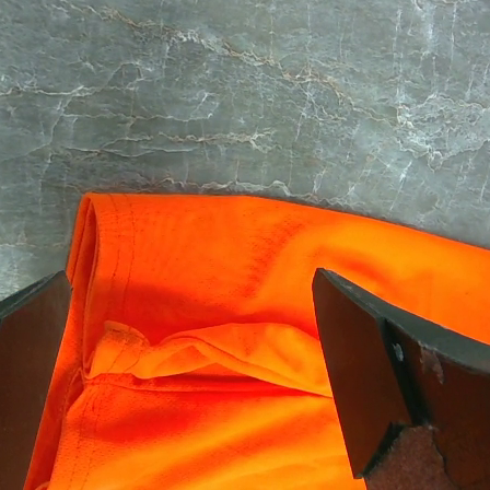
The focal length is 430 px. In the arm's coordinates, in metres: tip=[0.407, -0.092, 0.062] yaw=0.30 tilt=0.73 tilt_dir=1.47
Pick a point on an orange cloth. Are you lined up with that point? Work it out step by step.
Orange cloth: pixel (191, 385)
Where the gripper would land if lowered straight down: (159, 253)
Offset right in the picture ≈ 0.015 m
Offset up in the picture ≈ -0.070 m
Picture right, in the arm's axes = (cos(yaw), sin(yaw)) = (cos(0.30), sin(0.30)) = (0.955, 0.296)
Picture up, in the arm's axes = (-sin(yaw), cos(yaw)) = (-0.296, 0.955)
Move = offset right × picture right + offset up × picture up = 0.015 × (0.955, 0.296) + (-0.070) × (-0.296, 0.955) = (0.035, -0.062) m
Target = tip + move = (0.407, -0.092) + (0.035, -0.062) = (0.442, -0.154) m
Distance to move = √(0.035² + (-0.062)²) = 0.071 m
Lined up (within 0.02 m)? 0.071 ≥ 0.02, so no
